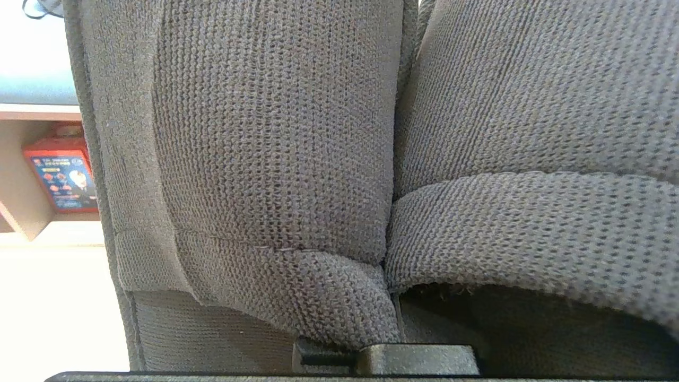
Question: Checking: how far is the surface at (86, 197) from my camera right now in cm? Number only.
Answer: 89.4

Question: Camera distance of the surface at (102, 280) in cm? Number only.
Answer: 82.8

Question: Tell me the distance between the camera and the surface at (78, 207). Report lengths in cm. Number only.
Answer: 90.6

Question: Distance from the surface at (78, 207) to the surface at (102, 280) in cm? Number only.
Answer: 22.6

